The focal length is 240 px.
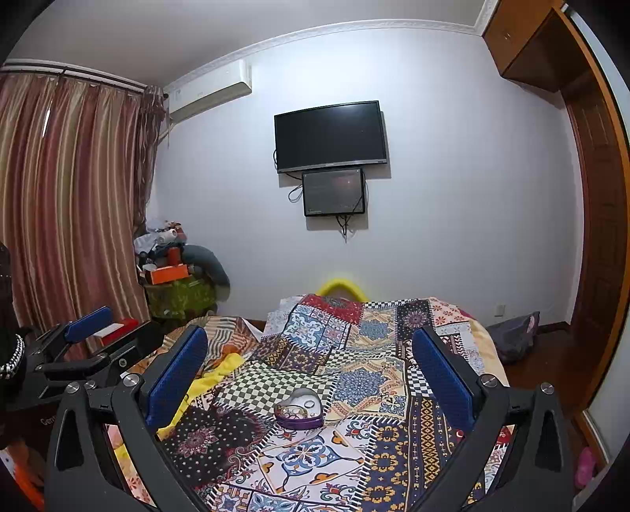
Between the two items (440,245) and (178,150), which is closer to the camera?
(440,245)

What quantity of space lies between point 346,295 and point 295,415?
4.089ft

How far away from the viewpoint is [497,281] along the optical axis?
132.1 cm

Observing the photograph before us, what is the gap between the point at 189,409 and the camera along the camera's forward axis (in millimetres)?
464

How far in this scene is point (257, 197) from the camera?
171.2 centimetres

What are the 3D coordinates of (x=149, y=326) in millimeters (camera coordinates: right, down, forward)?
(-98, 41, 124)

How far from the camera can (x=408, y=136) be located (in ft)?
4.385

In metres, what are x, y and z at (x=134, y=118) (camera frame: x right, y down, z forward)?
(-1.584, -1.305, 1.528)

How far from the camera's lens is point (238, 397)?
1.599 ft

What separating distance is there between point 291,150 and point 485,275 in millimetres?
1583

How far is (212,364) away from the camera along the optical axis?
93.6 cm

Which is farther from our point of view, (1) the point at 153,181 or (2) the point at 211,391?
(1) the point at 153,181

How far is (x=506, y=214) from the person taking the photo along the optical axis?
121.6cm

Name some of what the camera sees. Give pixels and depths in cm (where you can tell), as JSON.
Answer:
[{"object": "dark bag", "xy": [516, 334]}, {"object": "yellow cloth", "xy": [220, 370], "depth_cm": 65.5}]

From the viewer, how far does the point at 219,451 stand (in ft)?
1.044

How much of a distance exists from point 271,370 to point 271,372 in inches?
1.12

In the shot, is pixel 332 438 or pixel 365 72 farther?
pixel 365 72

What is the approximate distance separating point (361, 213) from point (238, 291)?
113.1cm
